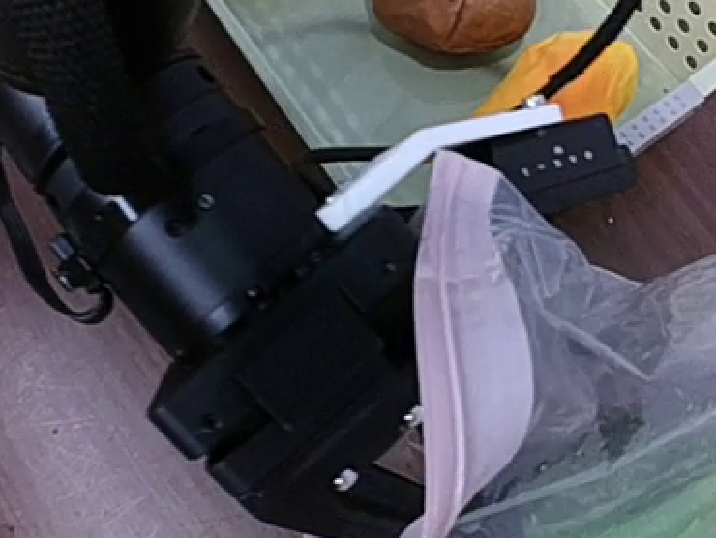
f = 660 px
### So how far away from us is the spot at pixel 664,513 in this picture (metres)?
0.260

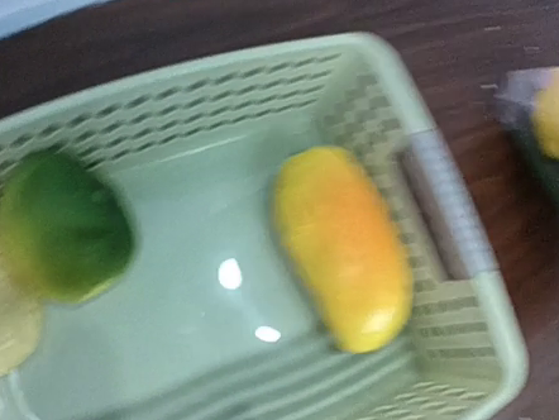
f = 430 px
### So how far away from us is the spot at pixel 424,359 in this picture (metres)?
0.253

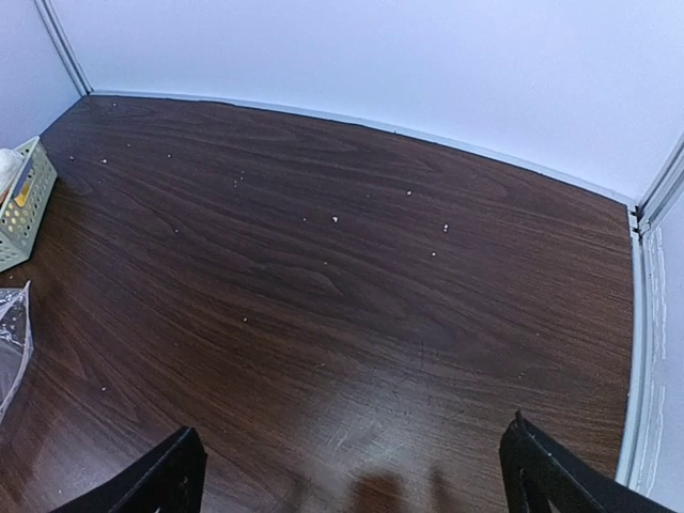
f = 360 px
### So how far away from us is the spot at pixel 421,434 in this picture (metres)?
0.247

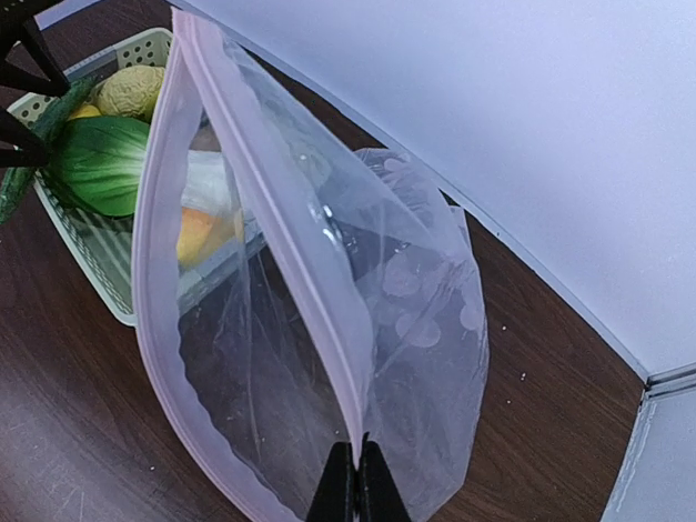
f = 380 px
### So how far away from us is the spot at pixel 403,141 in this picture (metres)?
0.473

